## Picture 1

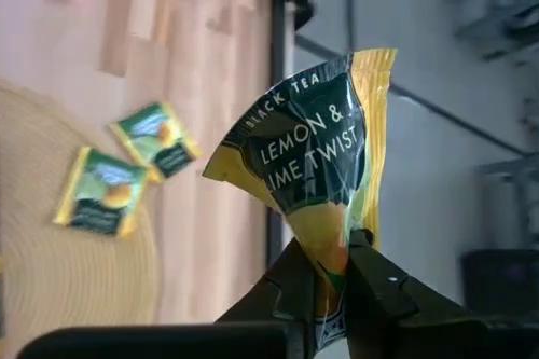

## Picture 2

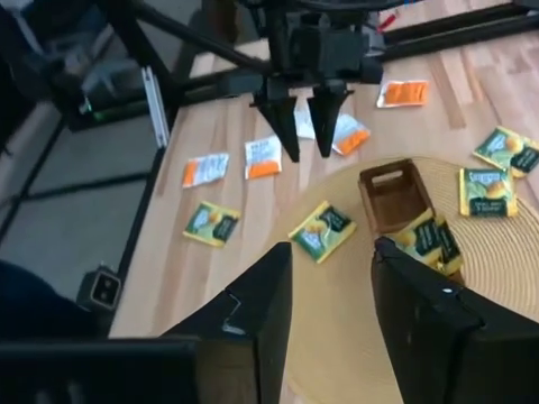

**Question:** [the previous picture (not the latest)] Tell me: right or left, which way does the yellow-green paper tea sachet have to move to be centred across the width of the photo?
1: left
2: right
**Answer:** 2

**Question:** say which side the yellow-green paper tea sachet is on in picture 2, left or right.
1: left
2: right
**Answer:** 2

